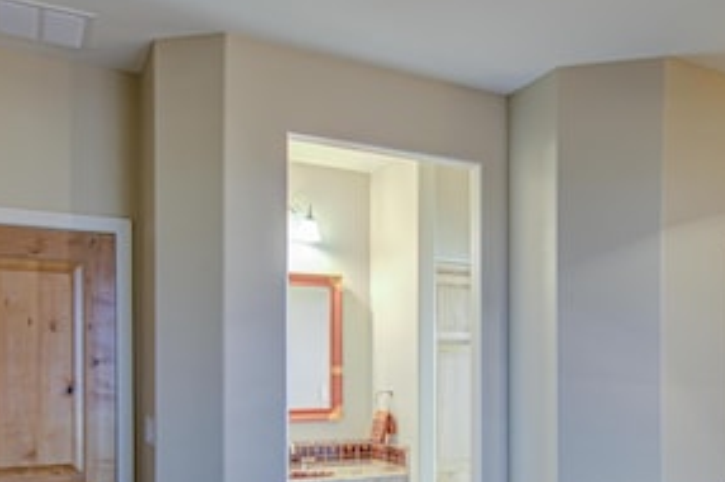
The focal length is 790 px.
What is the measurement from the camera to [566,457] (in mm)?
3274

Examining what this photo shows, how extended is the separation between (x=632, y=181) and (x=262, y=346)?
5.57 feet

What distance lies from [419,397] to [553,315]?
4.34 feet

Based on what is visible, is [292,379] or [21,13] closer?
[21,13]

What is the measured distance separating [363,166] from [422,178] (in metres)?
0.64

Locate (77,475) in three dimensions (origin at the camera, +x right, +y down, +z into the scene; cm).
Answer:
(-120, 102, 355)

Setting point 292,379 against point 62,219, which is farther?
point 292,379

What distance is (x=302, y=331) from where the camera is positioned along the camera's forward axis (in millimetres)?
5024

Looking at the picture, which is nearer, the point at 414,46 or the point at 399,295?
the point at 414,46

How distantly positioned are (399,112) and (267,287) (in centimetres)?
100

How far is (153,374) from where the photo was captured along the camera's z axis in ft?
10.9

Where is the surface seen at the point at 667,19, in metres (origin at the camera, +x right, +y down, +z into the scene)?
(1.16, -0.84, 2.94)

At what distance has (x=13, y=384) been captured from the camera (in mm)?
3538

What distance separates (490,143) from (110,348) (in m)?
1.96

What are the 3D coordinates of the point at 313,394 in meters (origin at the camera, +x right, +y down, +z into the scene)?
(-0.29, 0.97, 4.98)

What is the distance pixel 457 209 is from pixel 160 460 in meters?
2.29

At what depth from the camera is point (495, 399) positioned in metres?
3.62

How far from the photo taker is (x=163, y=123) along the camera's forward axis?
3395mm

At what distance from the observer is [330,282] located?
513cm

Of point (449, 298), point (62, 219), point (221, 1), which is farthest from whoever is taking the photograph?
point (449, 298)

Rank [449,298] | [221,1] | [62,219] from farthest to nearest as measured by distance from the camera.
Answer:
[449,298], [62,219], [221,1]

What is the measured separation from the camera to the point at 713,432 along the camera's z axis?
3.20 meters

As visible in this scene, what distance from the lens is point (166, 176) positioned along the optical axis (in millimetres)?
3361
